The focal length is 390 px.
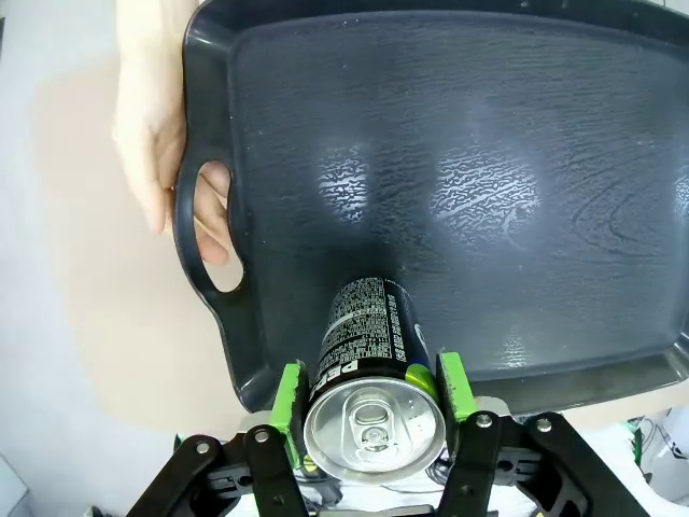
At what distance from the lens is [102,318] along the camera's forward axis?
1.693ft

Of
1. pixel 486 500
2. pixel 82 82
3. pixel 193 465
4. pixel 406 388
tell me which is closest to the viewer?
pixel 486 500

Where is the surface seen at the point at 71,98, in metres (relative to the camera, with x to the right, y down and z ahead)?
(-0.372, -0.225, 0.408)

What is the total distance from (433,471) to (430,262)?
64.8cm

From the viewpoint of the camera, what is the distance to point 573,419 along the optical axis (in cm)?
50.0

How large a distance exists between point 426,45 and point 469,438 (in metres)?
0.217

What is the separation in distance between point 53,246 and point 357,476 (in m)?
0.591

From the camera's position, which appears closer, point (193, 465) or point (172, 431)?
point (193, 465)

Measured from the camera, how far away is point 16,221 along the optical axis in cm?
56.5

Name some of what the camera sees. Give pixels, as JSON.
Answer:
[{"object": "tray", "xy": [484, 162]}]

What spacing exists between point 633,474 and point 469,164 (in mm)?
728

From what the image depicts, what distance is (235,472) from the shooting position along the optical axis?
94 mm

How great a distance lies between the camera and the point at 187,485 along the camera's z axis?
0.085 meters

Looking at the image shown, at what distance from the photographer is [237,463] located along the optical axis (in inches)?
3.75

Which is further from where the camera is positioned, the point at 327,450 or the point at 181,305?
the point at 181,305

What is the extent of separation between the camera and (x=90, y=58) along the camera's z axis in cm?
38.8

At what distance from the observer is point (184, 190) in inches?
8.36

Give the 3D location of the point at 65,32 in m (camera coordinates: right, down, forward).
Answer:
(-0.392, -0.324, 0.376)
